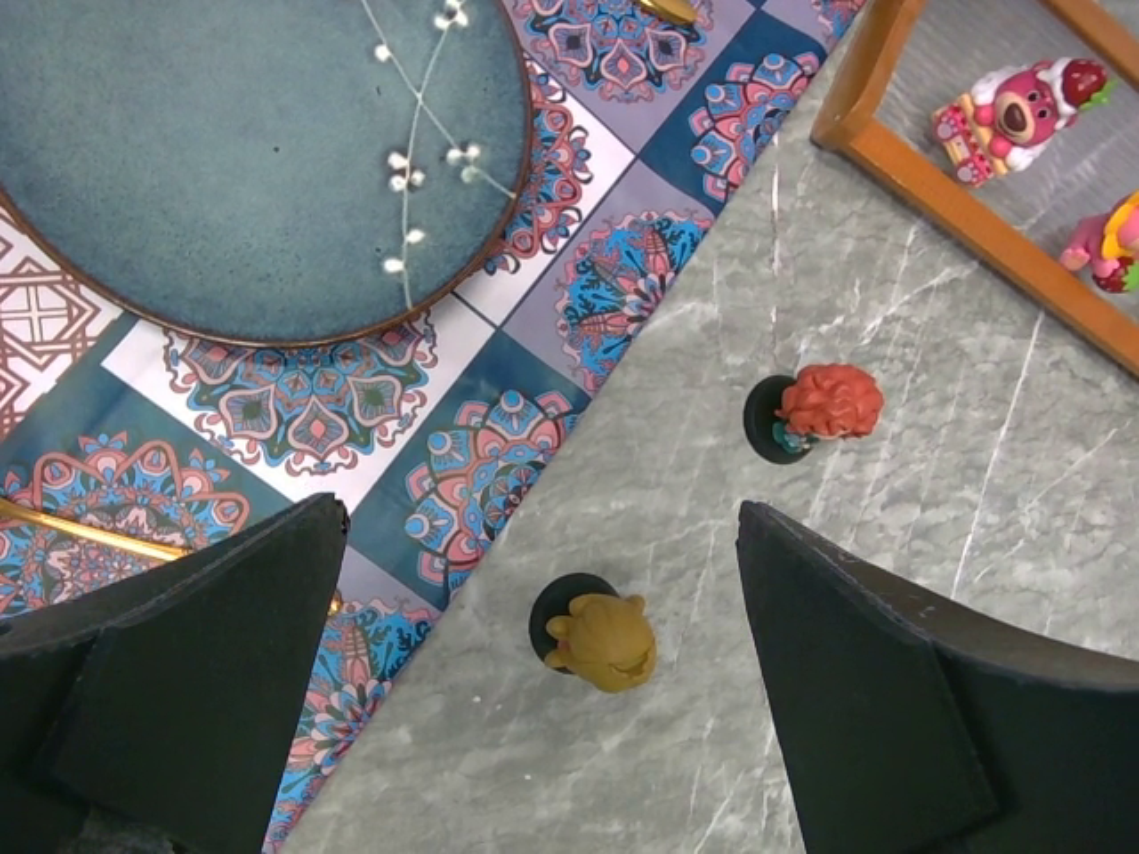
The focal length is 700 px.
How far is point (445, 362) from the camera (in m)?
0.315
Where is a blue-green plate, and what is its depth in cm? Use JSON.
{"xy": [196, 150], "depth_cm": 28.0}
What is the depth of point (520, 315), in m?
0.327
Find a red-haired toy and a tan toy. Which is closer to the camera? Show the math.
Red-haired toy: pixel (832, 401), depth: about 31.7 cm
Tan toy: pixel (591, 632), depth: about 28.3 cm
Depths: 28.3 < 31.7
Answer: tan toy
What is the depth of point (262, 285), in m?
0.280
